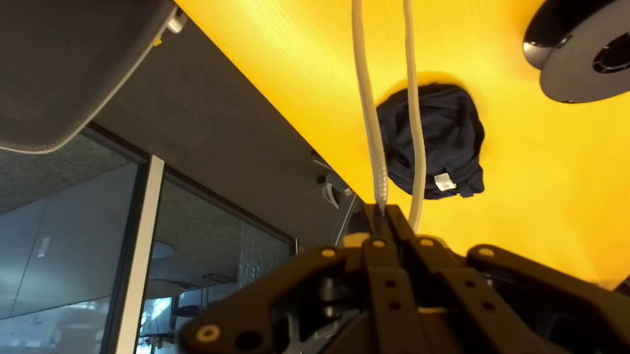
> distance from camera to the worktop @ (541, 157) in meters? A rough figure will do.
0.8 m
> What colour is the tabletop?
The tabletop is yellow.
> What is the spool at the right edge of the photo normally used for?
Holding wound material
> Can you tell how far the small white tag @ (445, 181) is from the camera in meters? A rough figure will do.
0.7 m
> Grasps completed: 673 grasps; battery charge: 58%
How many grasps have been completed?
673 grasps
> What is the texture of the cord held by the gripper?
The cord has a woven, braided-looking texture.
